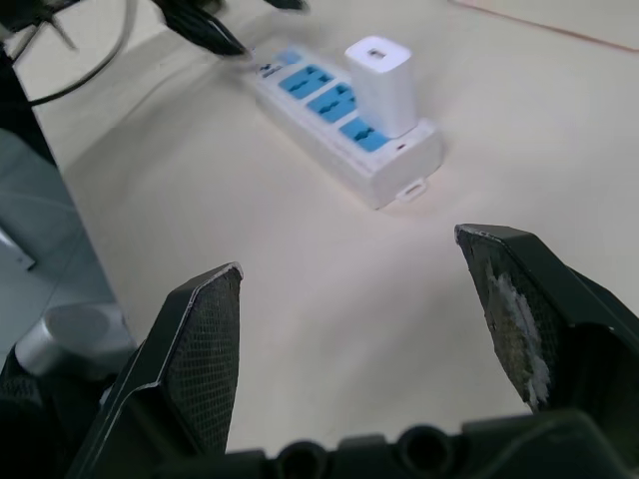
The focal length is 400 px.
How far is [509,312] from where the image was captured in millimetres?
75

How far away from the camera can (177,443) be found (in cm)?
6.3

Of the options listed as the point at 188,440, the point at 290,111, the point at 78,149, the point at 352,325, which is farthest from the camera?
the point at 78,149

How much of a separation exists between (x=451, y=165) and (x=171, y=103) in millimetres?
257

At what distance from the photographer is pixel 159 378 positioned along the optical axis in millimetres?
59

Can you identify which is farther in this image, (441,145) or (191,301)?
(441,145)

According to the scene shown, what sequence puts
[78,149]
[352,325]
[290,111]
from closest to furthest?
[352,325] < [290,111] < [78,149]

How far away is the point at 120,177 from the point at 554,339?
33.0cm

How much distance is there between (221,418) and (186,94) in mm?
345

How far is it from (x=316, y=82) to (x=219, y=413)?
0.243 m

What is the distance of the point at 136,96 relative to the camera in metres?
0.382

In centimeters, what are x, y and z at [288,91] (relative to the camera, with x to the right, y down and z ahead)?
(-1.8, -10.2, 27.1)

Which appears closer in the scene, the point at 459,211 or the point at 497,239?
the point at 497,239

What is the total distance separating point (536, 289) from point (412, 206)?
16.5 centimetres

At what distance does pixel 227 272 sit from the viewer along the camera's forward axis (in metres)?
0.096

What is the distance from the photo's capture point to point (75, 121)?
39.0cm

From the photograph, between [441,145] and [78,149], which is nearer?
[441,145]

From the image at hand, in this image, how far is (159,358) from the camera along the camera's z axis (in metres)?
0.063

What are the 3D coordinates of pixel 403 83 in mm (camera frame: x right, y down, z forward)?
(46, -80, 200)

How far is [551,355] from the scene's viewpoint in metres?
0.063

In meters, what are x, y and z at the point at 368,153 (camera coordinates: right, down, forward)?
(0.030, -0.047, 0.217)

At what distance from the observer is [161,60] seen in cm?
40.7

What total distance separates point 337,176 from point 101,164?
22.1 cm
